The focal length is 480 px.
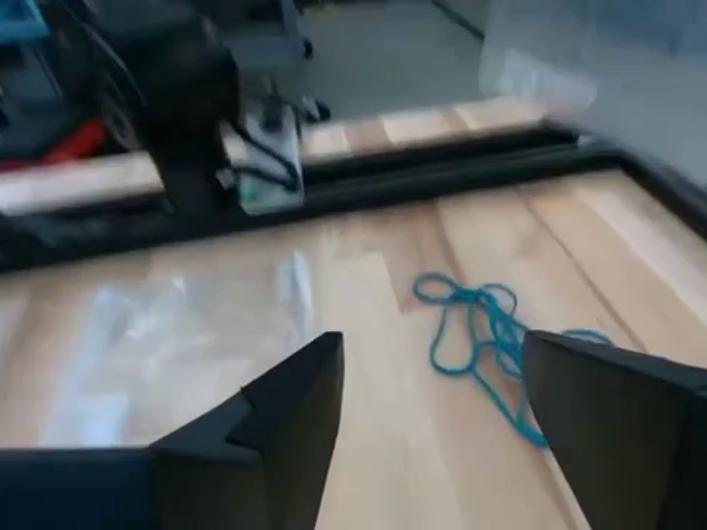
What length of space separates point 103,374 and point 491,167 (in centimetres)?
33.0

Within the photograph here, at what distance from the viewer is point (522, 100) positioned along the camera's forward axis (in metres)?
0.543

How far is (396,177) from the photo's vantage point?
0.416m

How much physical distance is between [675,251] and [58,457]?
380 millimetres

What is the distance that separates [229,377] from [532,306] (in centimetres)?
19.3

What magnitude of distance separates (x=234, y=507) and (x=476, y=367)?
0.237 m

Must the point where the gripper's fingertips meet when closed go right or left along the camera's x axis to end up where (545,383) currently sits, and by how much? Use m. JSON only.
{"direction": "right", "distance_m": 0.020}

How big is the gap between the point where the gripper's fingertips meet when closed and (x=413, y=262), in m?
0.242

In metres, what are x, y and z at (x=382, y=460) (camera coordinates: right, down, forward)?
(0.015, 0.097, 0.235)

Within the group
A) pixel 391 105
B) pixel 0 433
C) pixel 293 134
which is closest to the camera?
pixel 0 433

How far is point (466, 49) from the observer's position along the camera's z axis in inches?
121.28

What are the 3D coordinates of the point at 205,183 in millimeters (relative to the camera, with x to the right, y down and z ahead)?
(-112, -62, 373)

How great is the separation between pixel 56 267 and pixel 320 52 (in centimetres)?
330.3

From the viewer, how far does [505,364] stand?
10.54 inches

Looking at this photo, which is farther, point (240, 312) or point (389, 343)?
point (240, 312)

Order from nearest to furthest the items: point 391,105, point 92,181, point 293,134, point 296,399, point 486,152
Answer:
point 296,399 → point 486,152 → point 293,134 → point 92,181 → point 391,105

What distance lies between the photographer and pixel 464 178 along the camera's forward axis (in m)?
0.405

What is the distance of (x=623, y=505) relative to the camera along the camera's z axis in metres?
0.067

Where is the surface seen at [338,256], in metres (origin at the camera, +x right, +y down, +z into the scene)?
(-0.011, -0.006, 0.363)

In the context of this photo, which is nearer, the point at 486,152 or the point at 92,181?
the point at 486,152

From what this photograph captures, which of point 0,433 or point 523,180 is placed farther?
point 523,180

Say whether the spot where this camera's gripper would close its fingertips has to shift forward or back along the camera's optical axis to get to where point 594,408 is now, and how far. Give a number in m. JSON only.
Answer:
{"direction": "back", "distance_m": 0.034}

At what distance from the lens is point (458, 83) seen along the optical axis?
8.666 feet

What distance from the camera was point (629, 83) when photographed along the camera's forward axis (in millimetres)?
2344

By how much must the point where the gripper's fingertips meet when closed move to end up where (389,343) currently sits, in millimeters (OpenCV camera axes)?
(4, 29, 184)

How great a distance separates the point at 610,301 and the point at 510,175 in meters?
0.153

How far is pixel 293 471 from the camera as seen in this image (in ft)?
0.223
